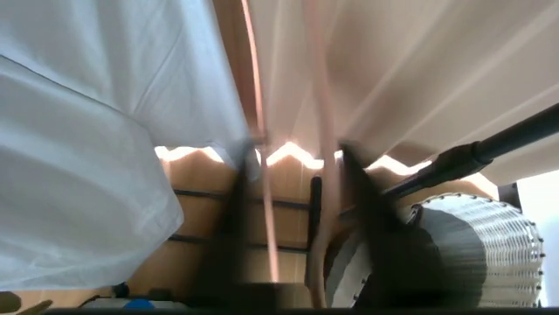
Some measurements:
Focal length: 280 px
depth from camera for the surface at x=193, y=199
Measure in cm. 95.5 cm
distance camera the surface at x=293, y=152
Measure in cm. 99.8 cm
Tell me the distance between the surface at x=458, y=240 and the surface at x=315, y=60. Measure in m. 0.627 m
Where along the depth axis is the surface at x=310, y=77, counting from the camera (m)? 0.588 m
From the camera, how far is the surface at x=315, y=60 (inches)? 21.1 in
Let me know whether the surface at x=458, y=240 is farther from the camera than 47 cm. Yes
